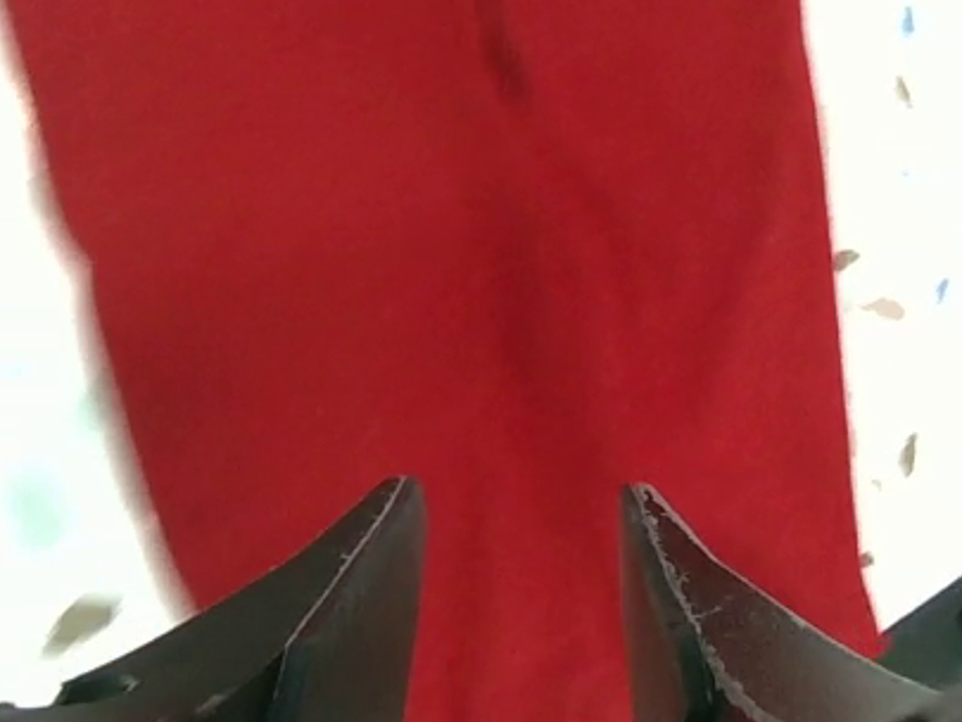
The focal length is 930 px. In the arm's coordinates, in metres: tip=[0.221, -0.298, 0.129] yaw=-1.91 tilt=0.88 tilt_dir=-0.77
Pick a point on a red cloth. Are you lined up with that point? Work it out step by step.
Red cloth: at (419, 65)
Going straight down, the gripper lands at: (342, 411)
Gap right in the image ~ 0.021 m
Gap up in the image ~ 0.093 m
Image right, in the arm's axes = (cos(yaw), sin(yaw)) = (cos(-1.91), sin(-1.91)) = (-0.333, -0.943)
Image up, in the arm's axes = (-sin(yaw), cos(yaw)) = (0.943, -0.333)
Move = gap right * image right + gap up * image up = 0.021 * (-0.333, -0.943) + 0.093 * (0.943, -0.333) = (0.081, -0.051) m
New position = tip + move = (0.221, -0.298) + (0.081, -0.051) = (0.302, -0.349) m
Length of the move = sqrt(0.081**2 + (-0.051)**2) = 0.096 m
Lined up (within 0.02 m)? 0.096 >= 0.02, so no
